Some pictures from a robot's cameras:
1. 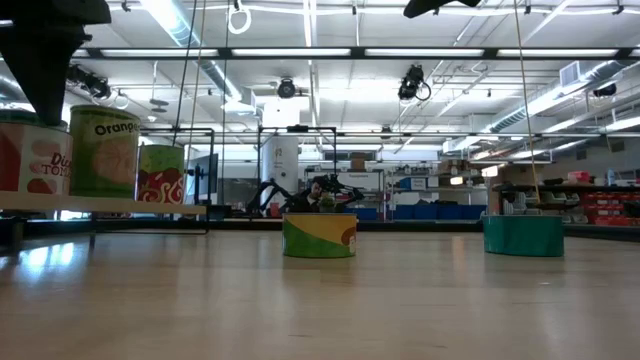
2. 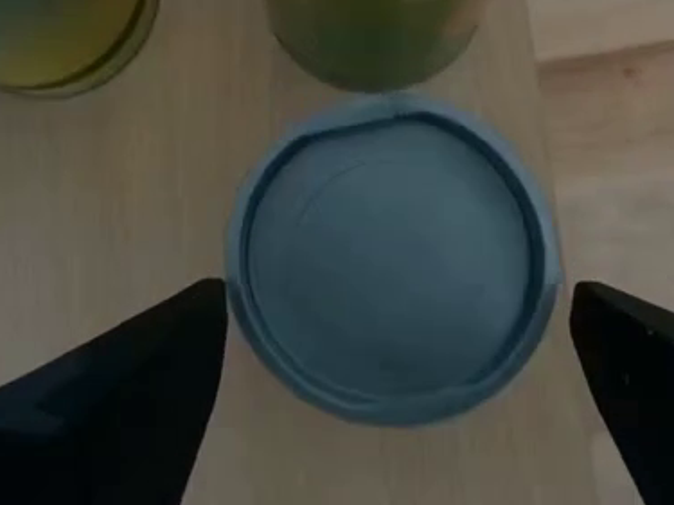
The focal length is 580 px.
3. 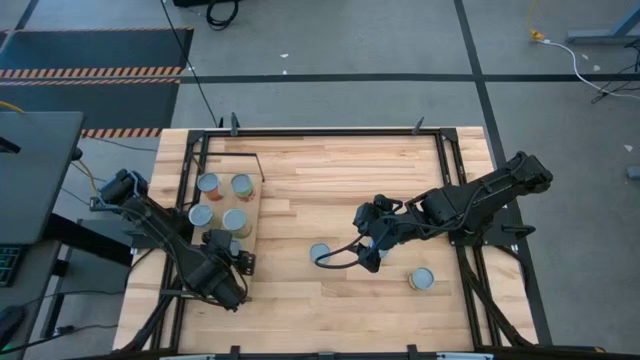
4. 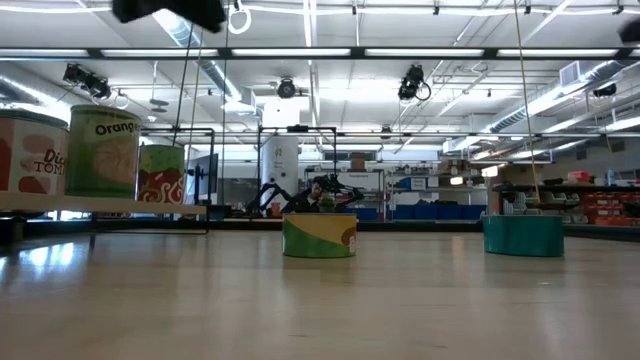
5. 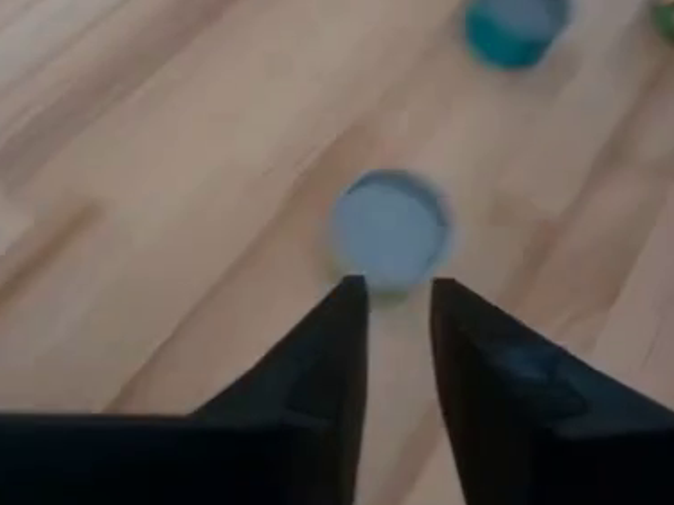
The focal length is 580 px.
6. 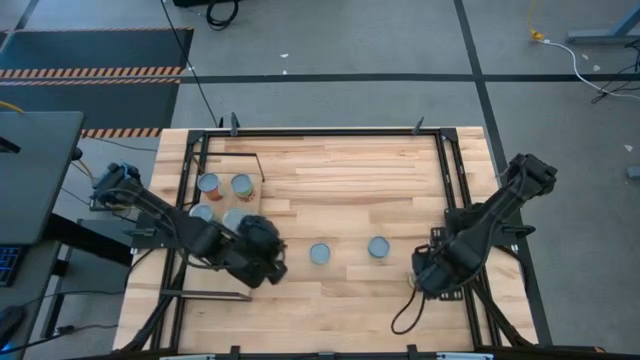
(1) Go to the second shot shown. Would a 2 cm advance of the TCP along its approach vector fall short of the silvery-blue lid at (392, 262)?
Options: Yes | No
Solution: No
